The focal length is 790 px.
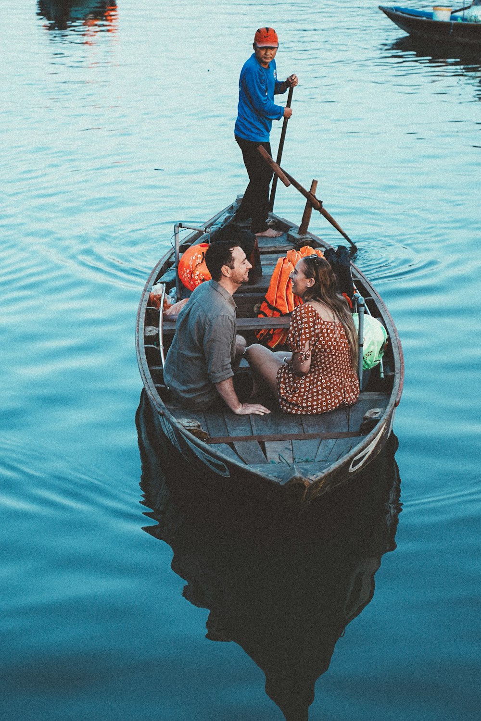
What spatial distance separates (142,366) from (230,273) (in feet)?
4.74

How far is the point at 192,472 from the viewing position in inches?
227

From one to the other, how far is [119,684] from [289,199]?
35.6 feet

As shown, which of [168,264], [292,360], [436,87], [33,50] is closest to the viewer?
[292,360]

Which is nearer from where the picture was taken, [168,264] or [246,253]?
[246,253]

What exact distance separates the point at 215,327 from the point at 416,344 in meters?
3.62

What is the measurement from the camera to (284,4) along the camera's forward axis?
40188 millimetres

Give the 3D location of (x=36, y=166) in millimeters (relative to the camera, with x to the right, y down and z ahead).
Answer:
(-4172, -3975, 16094)

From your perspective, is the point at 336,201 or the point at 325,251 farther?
the point at 336,201

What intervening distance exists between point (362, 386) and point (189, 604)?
7.89ft

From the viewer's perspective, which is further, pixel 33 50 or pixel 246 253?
pixel 33 50

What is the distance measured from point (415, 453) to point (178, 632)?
268 cm

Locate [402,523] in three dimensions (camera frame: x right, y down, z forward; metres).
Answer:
(1.18, 1.19, 5.75)

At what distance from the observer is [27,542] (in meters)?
5.64

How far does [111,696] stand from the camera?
4.33 meters

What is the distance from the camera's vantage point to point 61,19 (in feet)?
124

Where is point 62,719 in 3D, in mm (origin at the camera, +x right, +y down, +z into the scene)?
(-948, 1915, 4191)

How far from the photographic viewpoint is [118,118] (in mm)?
20203

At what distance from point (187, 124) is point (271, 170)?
35.3 feet

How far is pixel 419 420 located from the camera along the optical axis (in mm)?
7043

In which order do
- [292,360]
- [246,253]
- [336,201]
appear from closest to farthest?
[292,360] < [246,253] < [336,201]

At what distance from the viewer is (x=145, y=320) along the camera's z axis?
7688 millimetres

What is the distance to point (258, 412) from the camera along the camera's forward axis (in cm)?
585
